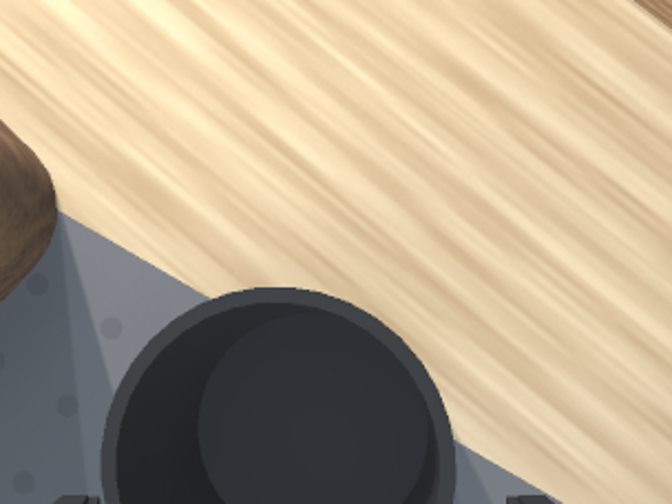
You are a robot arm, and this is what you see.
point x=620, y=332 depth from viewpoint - 26.0 cm
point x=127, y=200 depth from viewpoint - 27.2 cm
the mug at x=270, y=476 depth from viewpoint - 25.8 cm
